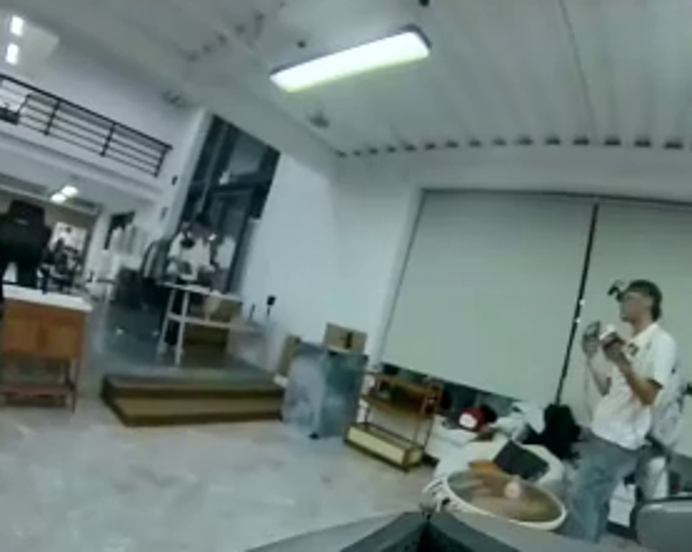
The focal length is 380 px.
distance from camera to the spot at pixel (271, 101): 3.62 m
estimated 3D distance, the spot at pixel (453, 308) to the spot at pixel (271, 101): 2.64 m
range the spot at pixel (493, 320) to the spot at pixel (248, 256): 3.53 m
